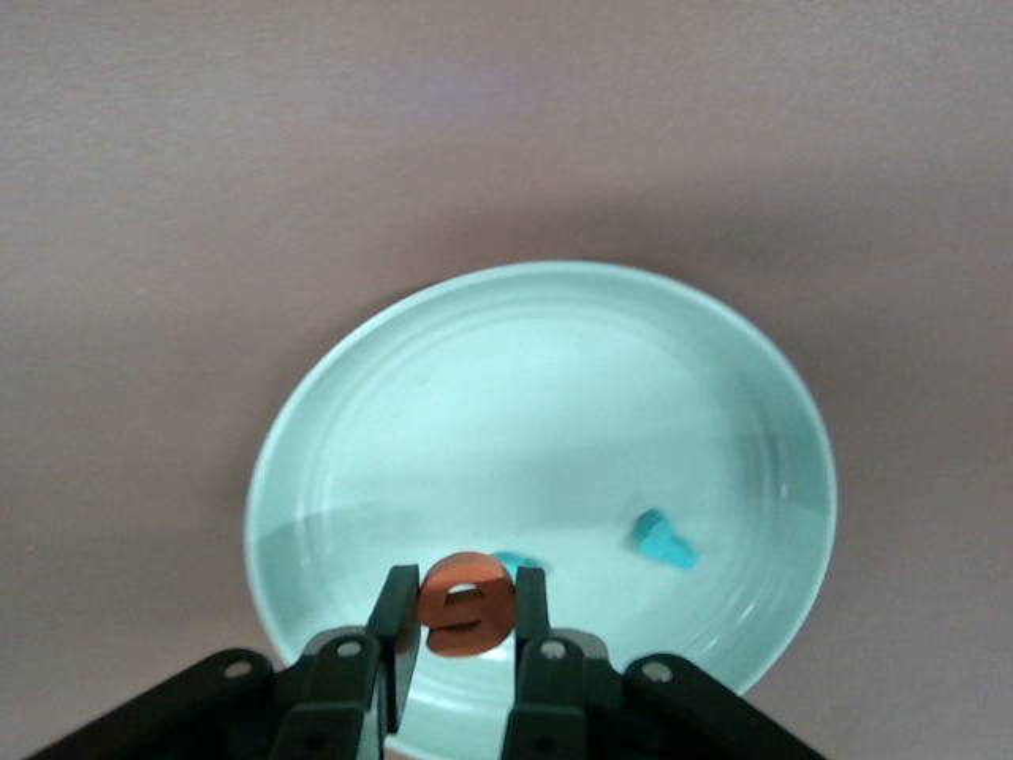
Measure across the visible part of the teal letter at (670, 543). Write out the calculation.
Actual size ≈ 2.8 cm
Opposite edges: (634, 524), (696, 558)
Size in the image = √((696 - 634)² + (558 - 524)²) = 71 px
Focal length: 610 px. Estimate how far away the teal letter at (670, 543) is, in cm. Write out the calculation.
Distance from the camera = focal length × actual size / size in the image = 610 × 2.8 / 71 = 24.1 cm
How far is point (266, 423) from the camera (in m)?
0.213
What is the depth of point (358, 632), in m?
0.124
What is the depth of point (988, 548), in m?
0.252
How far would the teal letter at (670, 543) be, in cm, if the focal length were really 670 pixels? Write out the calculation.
Distance from the camera = focal length × actual size / size in the image = 670 × 2.8 / 71 = 26.4 cm
